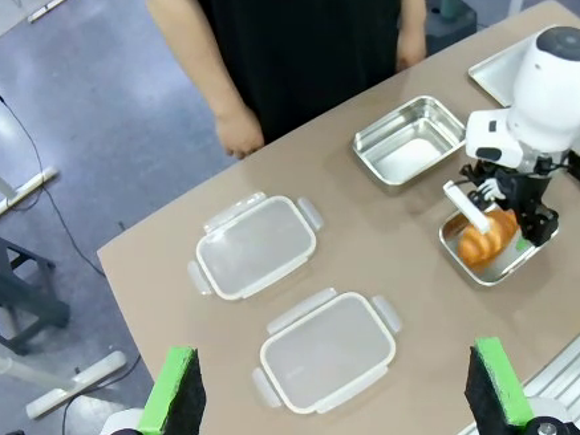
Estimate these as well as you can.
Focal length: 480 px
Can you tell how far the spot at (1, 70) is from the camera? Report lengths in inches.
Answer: 103.0 inches or so.
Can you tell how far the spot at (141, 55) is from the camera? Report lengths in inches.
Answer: 95.1 inches or so.
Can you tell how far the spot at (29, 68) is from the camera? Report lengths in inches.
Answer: 100.6 inches or so.
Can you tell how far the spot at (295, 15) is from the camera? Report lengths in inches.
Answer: 29.5 inches or so.
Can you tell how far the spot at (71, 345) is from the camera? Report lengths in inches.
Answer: 69.2 inches or so.
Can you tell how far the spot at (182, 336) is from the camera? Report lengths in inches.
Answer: 29.5 inches or so.
